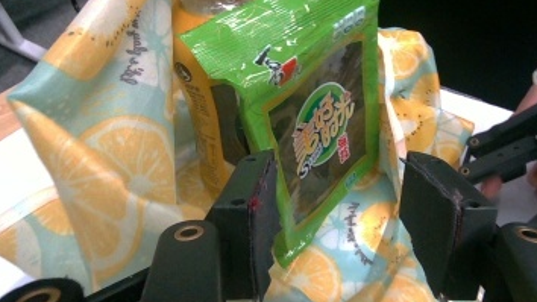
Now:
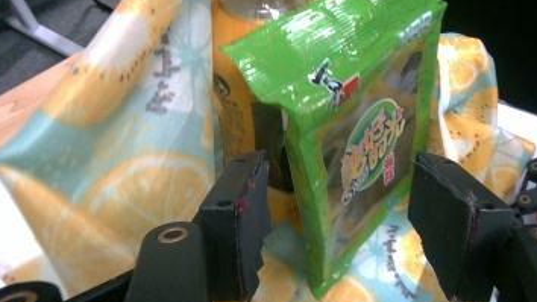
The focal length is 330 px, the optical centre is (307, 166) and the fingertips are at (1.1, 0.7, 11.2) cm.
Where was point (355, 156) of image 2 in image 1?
[307, 133]
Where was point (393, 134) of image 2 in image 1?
[344, 115]
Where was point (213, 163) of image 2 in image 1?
[173, 133]
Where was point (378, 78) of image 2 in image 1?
[319, 63]
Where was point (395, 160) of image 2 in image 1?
[348, 140]
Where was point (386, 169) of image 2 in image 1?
[340, 148]
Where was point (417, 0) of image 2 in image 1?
out of view
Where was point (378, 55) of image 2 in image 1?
[314, 42]
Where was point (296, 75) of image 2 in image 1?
[241, 57]
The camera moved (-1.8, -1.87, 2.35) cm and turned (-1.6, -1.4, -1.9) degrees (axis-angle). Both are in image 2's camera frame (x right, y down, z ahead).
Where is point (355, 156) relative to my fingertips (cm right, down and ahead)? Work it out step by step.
Same point in image 1: (307, 133)
Lens distortion: small
With the camera's turn undone = (307, 133) rotated by (1.6, 1.4, 1.9) degrees = (316, 124)
Parallax in x = 316 - 355 = -39 px
Pixels from centre = 316 - 307 = 9 px
Depth = (focal length · move right - pixels from centre · move ahead) / parallax = (330 · (-1.8) - 9 · 2.35) / (-39) = (-594 - 21.15) / (-39) = -615.15 / (-39) = 15.8 cm
Right of the camera = (x - centre x) · depth / focal length = (355 - 307) · 15.8 / 330 = 2.3 cm
Down from the camera = (y - centre y) · depth / focal length = (156 - 166) · 15.8 / 330 = -0.5 cm
From the fingertips = (right, down, depth) - fingertips = (2.3, -0.5, 15.8) - (1.1, 0.7, 11.2) = (1.2, -1.2, 4.6) cm
Between the fingers? no
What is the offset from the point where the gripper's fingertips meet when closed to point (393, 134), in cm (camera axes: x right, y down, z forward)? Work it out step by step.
Same point in image 1: (344, 115)
Lens distortion: small
With the camera's turn undone = (344, 115) rotated by (1.6, 1.4, 1.9) degrees = (354, 107)
Parallax in x = 354 - 393 = -39 px
Pixels from centre = 354 - 307 = 47 px
Depth = (focal length · move right - pixels from centre · move ahead) / parallax = (330 · (-1.8) - 47 · 2.35) / (-39) = (-594 - 110.45) / (-39) = -704.45 / (-39) = 18.1 cm
Right of the camera = (x - centre x) · depth / focal length = (393 - 307) · 18.1 / 330 = 4.7 cm
Down from the camera = (y - centre y) · depth / focal length = (134 - 166) · 18.1 / 330 = -1.8 cm
From the fingertips = (right, down, depth) - fingertips = (4.7, -1.8, 18.1) - (1.1, 0.7, 11.2) = (3.6, -2.5, 6.9) cm
Between the fingers? no
